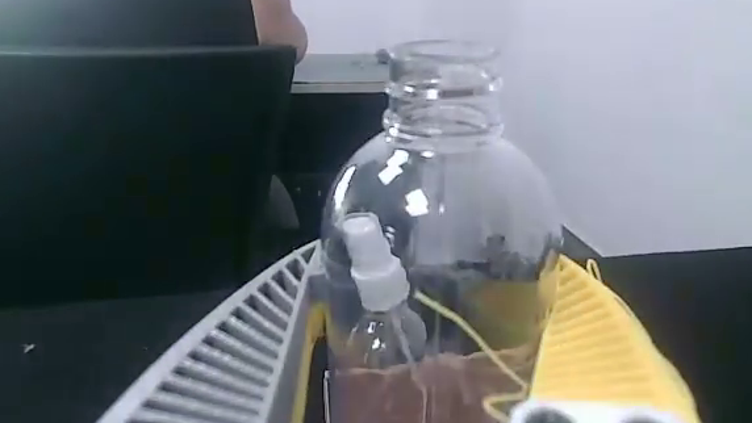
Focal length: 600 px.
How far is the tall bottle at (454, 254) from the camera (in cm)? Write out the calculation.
True size ≈ 4.3 cm
Endpoints: (322, 254), (556, 254)
Size in pixels = 556 - 322 = 234 px
Depth = focal length * true size / size in pixels = 600 * 4.3 / 234 = 11.0 cm
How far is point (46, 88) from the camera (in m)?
0.53
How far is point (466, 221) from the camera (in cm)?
10.1
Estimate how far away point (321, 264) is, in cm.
11.6
